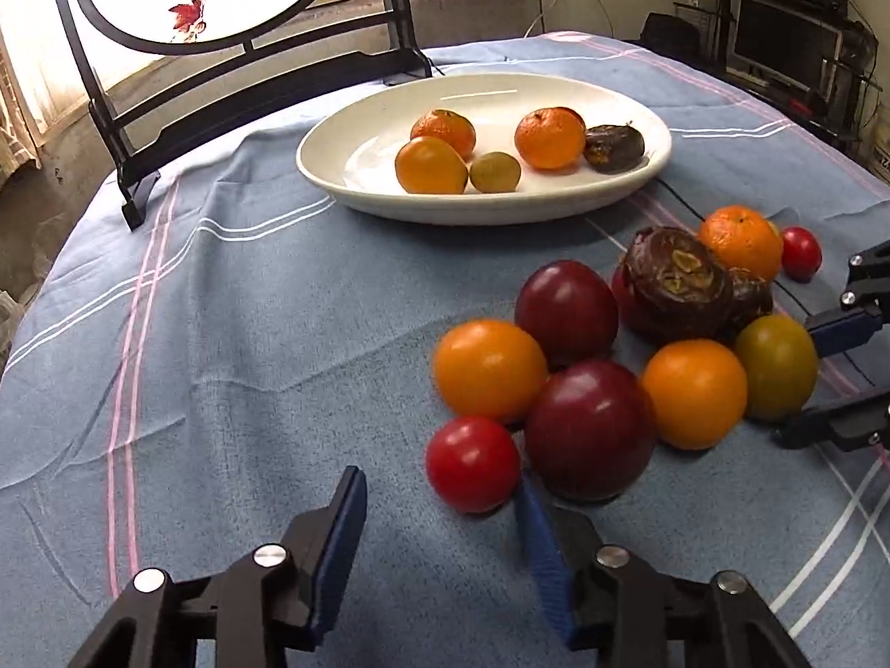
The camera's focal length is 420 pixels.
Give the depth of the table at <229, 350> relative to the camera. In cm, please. ~16.7 cm.
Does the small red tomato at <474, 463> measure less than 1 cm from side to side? Nope.
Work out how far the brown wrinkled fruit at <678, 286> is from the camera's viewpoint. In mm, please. ~109 mm.
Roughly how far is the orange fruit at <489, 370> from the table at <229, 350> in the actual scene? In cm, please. ~11.7 cm.
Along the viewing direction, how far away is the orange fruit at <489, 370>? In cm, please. ~12.2 cm.
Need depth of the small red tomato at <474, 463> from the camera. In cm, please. ~10.7 cm.
